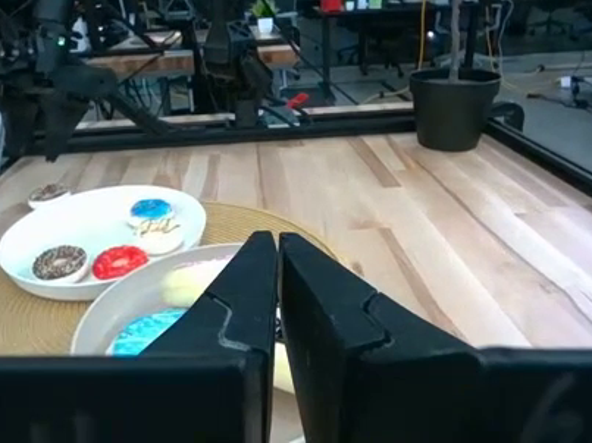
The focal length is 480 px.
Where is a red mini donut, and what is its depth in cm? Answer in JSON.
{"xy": [121, 258], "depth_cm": 40.8}
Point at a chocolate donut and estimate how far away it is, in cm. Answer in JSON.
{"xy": [59, 261], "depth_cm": 41.8}
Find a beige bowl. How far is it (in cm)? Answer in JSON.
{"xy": [131, 301], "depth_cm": 35.0}
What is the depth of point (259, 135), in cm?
76.0
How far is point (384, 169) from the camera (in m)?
0.618
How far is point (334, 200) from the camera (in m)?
0.543
